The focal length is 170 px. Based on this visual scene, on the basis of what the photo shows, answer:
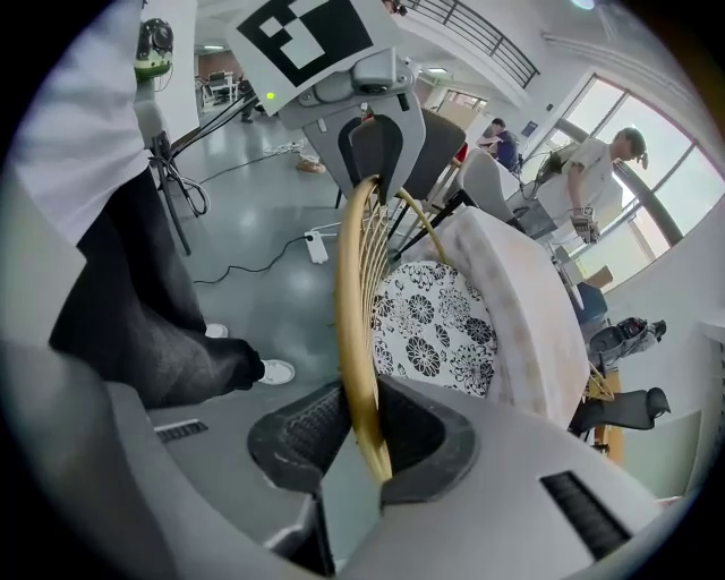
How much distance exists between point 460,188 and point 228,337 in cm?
119.3

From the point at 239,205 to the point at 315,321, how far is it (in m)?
0.964

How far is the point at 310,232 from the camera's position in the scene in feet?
3.350

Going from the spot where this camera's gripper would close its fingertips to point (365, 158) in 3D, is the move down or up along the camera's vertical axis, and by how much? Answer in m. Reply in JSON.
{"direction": "up", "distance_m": 0.561}

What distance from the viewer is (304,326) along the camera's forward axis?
796 millimetres

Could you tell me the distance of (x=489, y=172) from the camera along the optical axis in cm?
65.5

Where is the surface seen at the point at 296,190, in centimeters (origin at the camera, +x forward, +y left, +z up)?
(118.1, 53.9, 77.7)

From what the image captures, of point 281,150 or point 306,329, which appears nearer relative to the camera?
point 306,329

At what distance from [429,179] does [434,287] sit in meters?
0.555

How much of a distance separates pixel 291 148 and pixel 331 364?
2.078 meters

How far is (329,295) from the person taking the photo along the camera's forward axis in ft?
2.995

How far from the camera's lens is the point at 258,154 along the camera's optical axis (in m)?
1.257

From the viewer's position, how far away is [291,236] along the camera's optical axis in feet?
3.249

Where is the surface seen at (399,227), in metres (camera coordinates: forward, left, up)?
(1.153, -0.243, 0.443)

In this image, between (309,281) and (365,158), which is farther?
(309,281)

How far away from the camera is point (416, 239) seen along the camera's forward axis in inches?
35.17

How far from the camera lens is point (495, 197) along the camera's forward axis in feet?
2.387

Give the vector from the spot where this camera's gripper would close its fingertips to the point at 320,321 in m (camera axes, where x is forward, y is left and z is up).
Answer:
(0.729, 0.218, -0.105)

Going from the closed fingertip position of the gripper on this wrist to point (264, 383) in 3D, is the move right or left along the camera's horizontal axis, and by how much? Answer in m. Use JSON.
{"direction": "left", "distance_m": 0.430}

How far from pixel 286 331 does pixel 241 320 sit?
22.2 cm

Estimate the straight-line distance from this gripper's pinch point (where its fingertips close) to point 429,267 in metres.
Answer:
0.394

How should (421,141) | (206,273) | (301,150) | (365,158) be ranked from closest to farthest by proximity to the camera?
(421,141) < (365,158) < (206,273) < (301,150)

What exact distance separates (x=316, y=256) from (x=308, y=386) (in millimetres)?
686

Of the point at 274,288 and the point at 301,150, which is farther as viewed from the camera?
the point at 301,150

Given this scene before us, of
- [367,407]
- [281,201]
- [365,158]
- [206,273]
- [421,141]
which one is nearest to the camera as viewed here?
[367,407]

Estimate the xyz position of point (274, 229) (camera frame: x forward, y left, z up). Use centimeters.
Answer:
(96.8, 56.5, 37.9)

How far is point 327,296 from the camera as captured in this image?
0.908 meters
